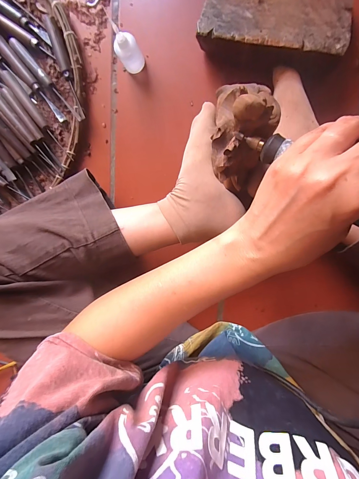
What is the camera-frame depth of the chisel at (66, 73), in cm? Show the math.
Edge pixels: (49, 15), (80, 121)
Actual span across the line of sight ≈ 18.9 cm
Span in the image = √((80 − 49)² + (121 − 15)²) = 110 px
Focal length ≈ 250 px
Distance from the camera = focal length × actual span / span in the image = 250 × 18.9 / 110 = 43.0 cm
